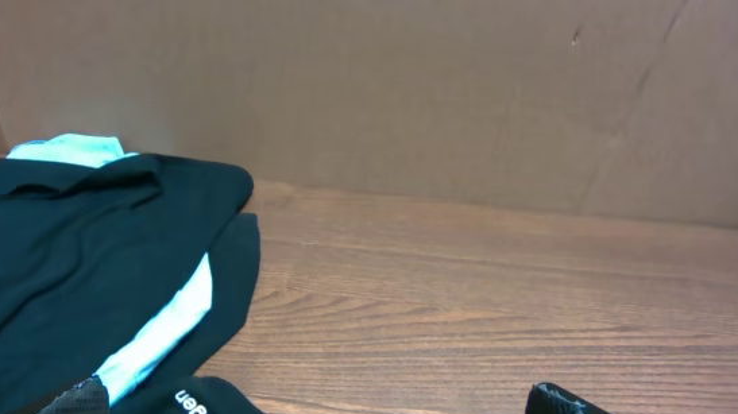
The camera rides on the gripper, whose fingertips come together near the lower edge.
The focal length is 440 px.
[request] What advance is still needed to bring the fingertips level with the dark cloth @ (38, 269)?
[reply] That'd be 25.2 cm.
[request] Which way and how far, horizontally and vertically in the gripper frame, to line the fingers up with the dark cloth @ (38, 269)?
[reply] Move the gripper 24.0 cm left and 11.0 cm down.
